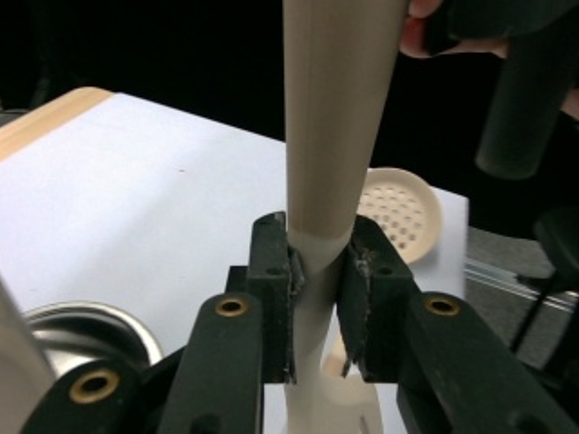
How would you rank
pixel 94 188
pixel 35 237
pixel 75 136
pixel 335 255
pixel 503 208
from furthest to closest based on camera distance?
pixel 503 208
pixel 75 136
pixel 94 188
pixel 35 237
pixel 335 255

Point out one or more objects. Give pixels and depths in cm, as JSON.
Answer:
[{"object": "spatula", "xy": [332, 118], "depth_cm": 6.4}]

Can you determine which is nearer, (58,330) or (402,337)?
(402,337)

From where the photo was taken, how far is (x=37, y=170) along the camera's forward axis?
422mm

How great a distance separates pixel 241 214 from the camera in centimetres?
41.6

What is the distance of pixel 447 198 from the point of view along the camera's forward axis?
47.6 centimetres

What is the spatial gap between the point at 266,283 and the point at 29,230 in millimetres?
373

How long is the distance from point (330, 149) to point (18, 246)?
379 mm

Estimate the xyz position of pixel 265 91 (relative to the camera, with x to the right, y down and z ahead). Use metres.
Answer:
(-0.078, -0.396, 1.236)

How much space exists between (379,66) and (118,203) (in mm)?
397

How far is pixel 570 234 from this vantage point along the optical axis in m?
0.320

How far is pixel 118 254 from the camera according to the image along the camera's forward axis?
0.359 meters

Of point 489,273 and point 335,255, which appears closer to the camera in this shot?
point 335,255

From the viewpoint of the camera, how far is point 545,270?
4.334 feet

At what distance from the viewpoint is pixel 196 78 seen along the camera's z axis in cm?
128.5

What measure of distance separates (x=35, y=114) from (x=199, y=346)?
1.954 feet

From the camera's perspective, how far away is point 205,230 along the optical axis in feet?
1.291

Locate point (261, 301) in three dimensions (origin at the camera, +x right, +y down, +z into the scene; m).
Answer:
(-0.006, 0.017, 0.079)
